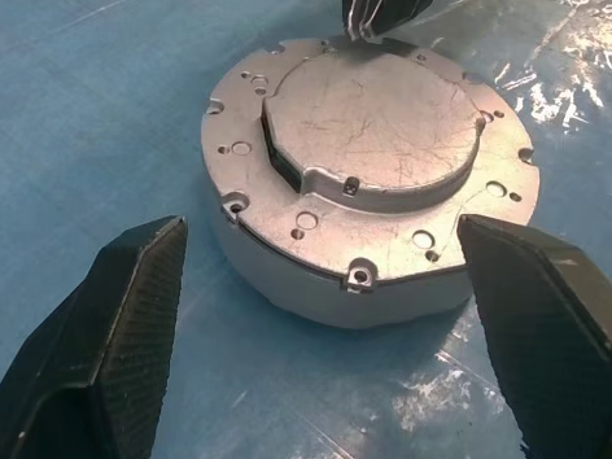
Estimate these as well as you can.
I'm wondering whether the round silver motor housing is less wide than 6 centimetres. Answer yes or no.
No
